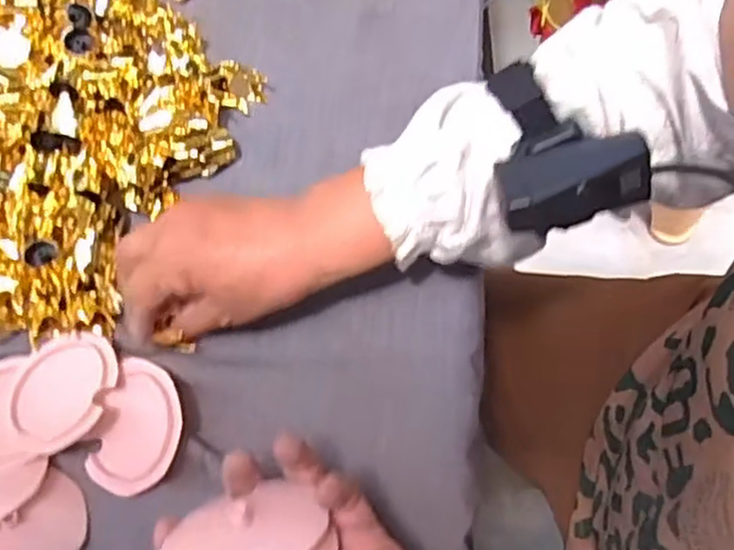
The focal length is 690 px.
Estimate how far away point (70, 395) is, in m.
0.41
